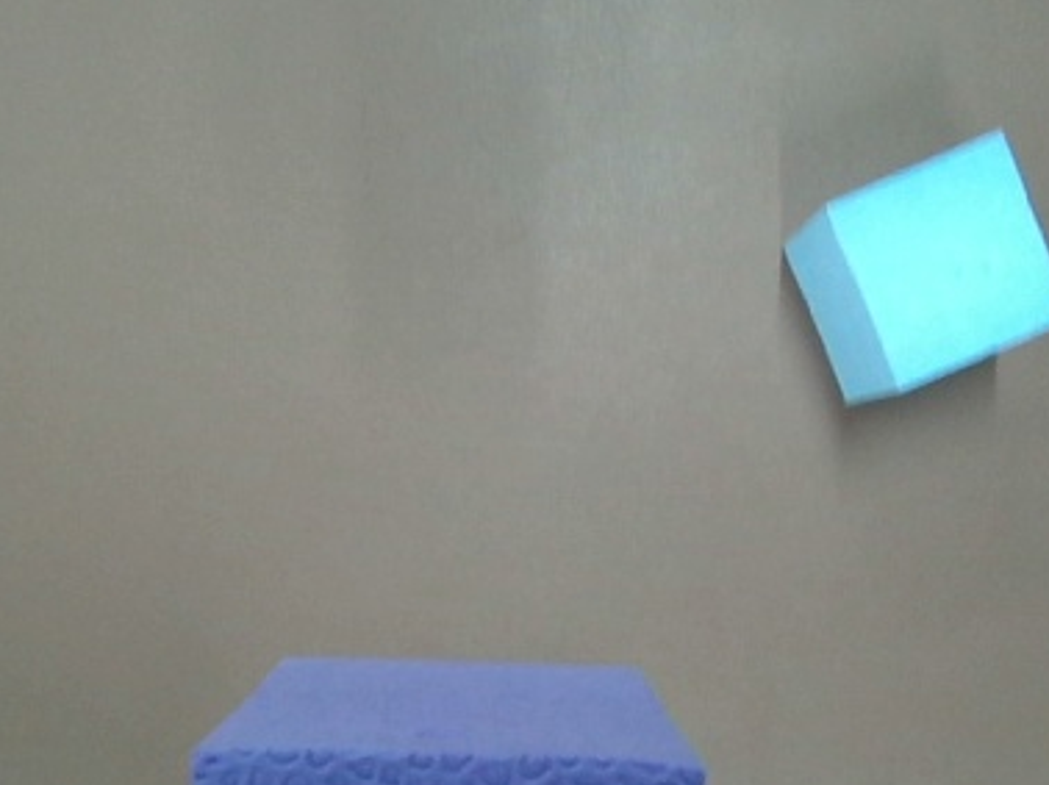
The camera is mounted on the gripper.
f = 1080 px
<question>Would a 100 mm slot accommodate the light blue block at <928, 273> widthwise? (yes/no)</question>
<answer>yes</answer>
